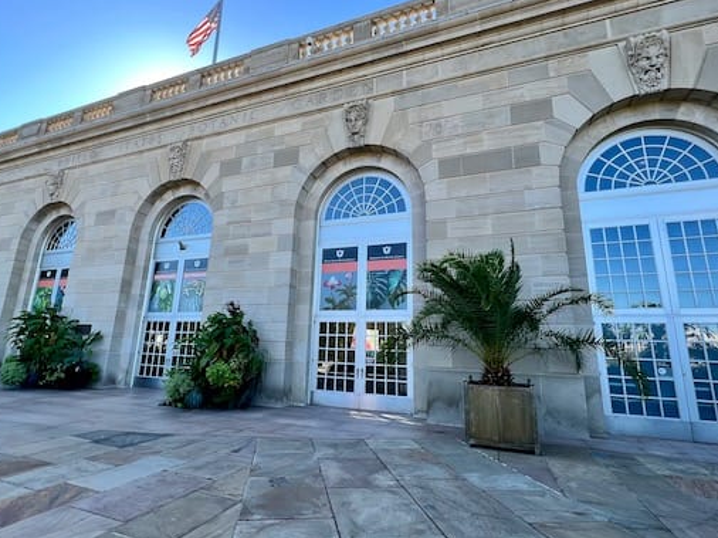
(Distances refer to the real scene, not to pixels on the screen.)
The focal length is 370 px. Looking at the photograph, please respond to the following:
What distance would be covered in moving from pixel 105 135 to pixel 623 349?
46.4 ft

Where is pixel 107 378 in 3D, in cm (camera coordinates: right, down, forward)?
(-652, 282, 927)

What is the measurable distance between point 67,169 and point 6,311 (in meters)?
4.79

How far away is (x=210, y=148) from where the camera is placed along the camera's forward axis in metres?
9.78

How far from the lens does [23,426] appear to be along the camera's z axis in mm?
5059

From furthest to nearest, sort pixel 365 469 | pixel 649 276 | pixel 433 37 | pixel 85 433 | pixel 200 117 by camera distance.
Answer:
pixel 200 117 > pixel 433 37 > pixel 649 276 > pixel 85 433 > pixel 365 469

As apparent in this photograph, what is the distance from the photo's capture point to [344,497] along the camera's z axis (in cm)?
310

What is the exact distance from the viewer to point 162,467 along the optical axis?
363 cm

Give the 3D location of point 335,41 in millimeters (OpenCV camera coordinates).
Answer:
(-608, -5686, 9311)

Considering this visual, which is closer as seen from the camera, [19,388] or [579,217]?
[579,217]

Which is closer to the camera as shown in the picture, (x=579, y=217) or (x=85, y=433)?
(x=85, y=433)

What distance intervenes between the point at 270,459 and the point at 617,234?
676 centimetres

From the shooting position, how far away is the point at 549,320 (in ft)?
20.5

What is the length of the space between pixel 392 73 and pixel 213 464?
826 centimetres

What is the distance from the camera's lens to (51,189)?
37.2ft

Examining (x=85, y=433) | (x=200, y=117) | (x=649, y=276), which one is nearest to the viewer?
(x=85, y=433)

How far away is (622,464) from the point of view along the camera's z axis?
446 centimetres

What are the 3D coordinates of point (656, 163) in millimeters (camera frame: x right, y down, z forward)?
(5302, -1880, 6923)

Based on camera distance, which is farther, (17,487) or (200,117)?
(200,117)

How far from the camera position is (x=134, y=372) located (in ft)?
31.3

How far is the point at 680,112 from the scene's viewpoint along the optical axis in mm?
6781

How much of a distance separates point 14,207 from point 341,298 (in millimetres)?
12017

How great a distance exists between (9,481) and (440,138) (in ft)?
26.2
